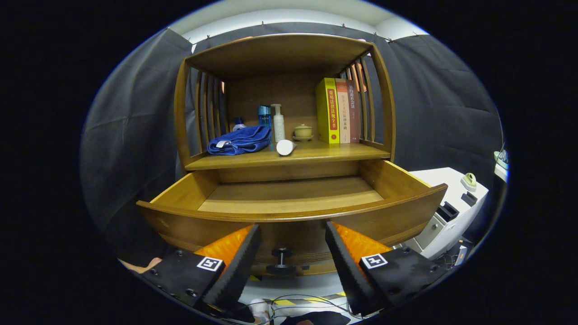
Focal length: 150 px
Relative to the camera, the folded blue towel at column 239, row 140 sits at a depth of 412 mm.
Relative to the camera, the small lidded ceramic cup at column 303, row 132 sits at a depth of 556 mm.
Relative to the camera, the white tube at column 285, row 146 sits at a depth of 329 mm.
